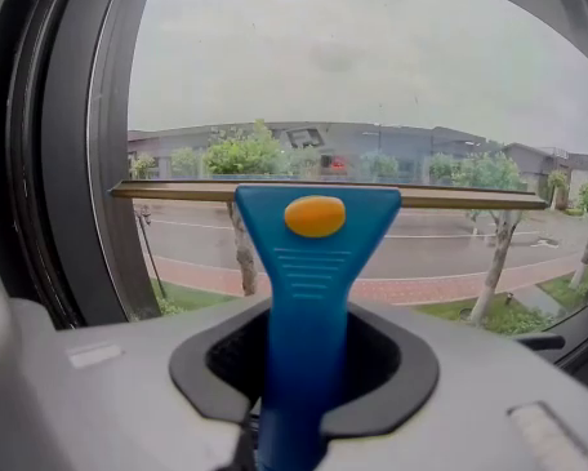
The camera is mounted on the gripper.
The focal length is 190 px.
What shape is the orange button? It is an oval.
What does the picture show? A gripper holds a blue squeegee with an orange oval on it up to a window, with a wet street, trees and low buildings outside under a grey sky.
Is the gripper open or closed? The gripper is closed around a blue handle.
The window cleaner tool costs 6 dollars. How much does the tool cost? It costs 6 dollars.
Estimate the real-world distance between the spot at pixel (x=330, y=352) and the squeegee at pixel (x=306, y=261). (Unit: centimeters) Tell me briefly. About 3.9 cm.
